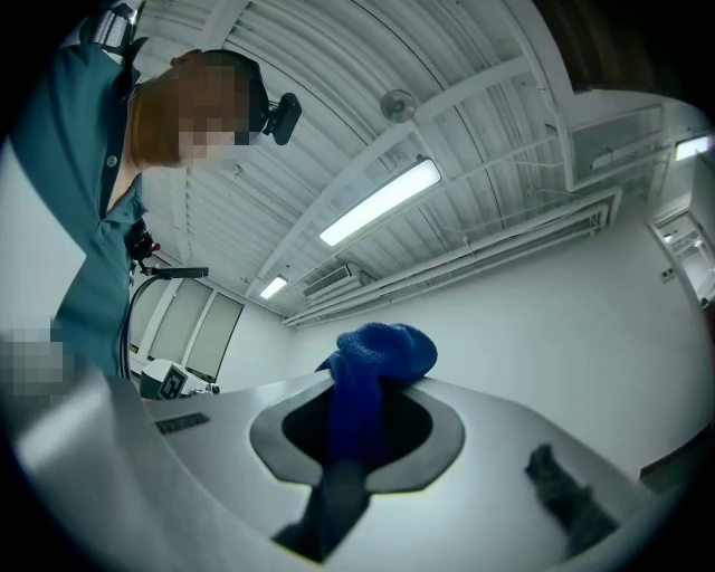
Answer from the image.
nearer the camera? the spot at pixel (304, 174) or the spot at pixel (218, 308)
spot at pixel (304, 174)

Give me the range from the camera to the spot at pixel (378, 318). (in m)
2.55

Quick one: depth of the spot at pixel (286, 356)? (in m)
3.88

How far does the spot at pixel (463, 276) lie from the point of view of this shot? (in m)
1.70

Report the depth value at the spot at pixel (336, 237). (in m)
1.58

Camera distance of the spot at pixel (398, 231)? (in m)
1.86

